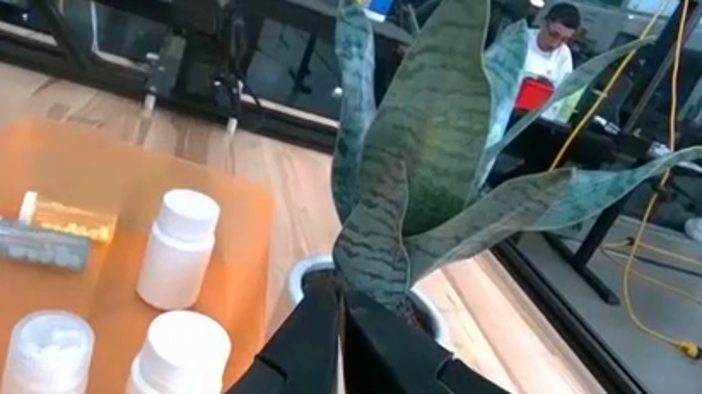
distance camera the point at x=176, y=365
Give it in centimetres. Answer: Looks like 21.5 centimetres.
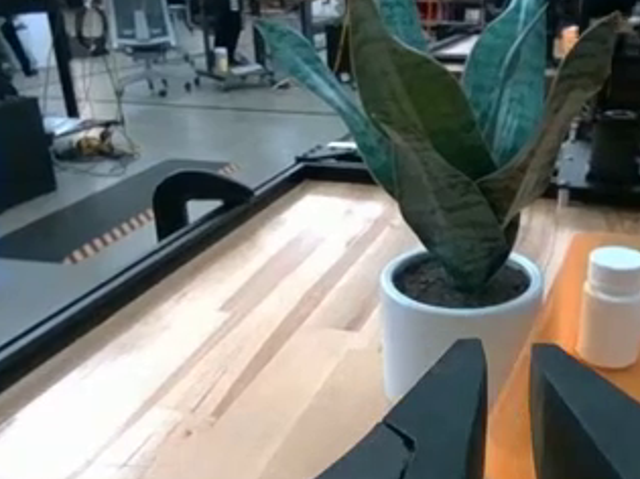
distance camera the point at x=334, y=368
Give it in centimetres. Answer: Looks like 41.6 centimetres.
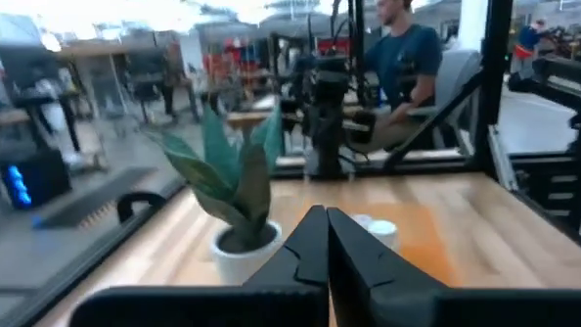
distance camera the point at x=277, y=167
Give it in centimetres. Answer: Looks like 79.7 centimetres.
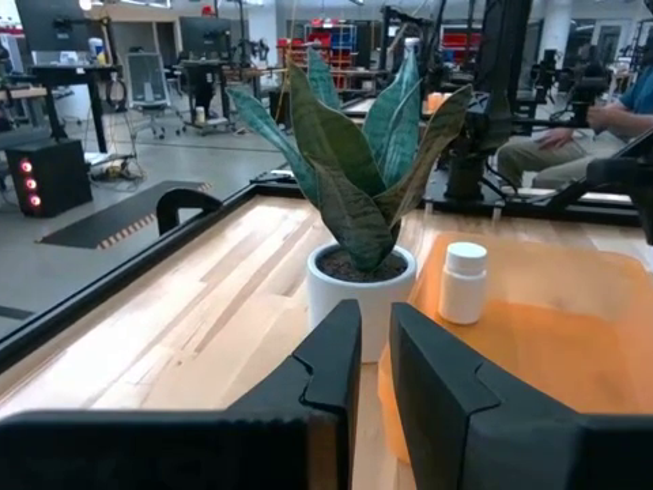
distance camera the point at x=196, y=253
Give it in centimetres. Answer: Looks like 55.0 centimetres.
